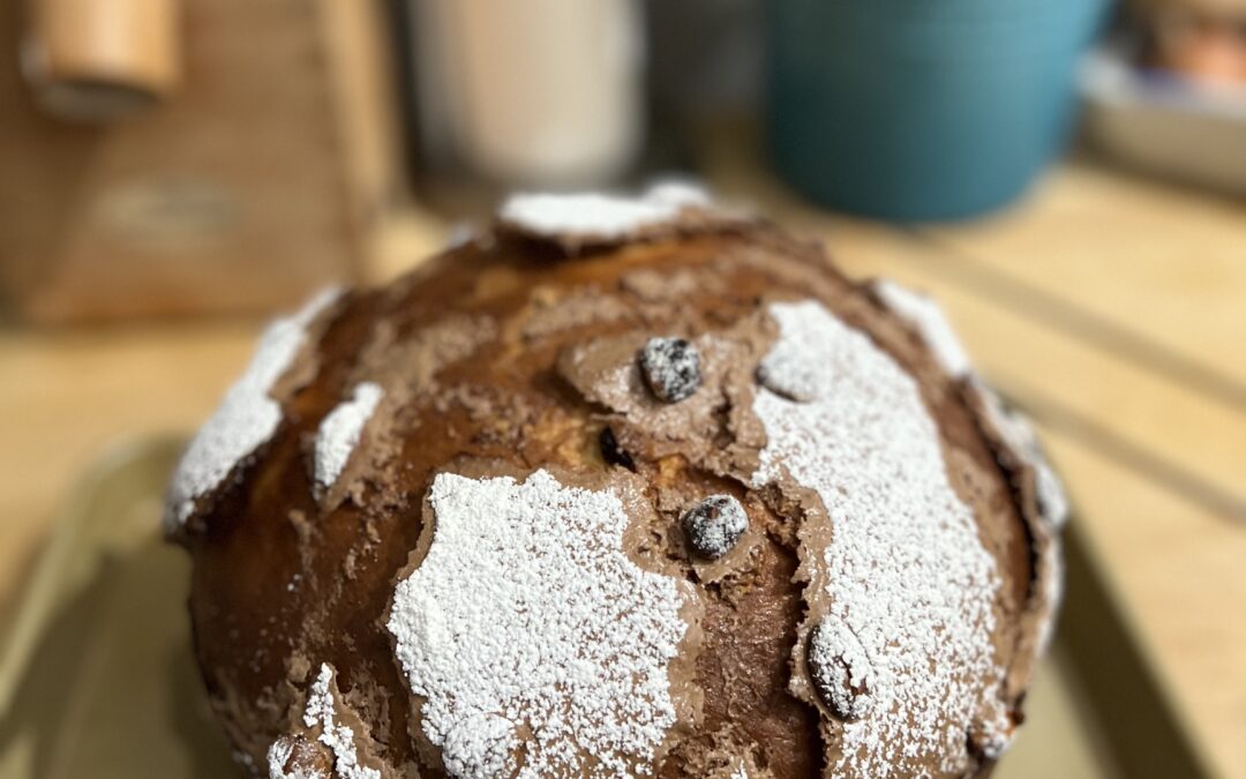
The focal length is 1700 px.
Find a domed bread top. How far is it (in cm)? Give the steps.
Pixel: (588, 534)
Edge pixels: (171, 510), (1056, 523)
Apparent span = √((1056 − 171)² + (523 − 510)²) = 885 px
Physical span ≈ 16.5 cm
Depth = focal length × physical span / apparent span = 1700 × 16.5 / 885 = 31.7 cm
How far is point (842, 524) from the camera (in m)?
0.31
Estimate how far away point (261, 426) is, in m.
0.34
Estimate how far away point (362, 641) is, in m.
0.31
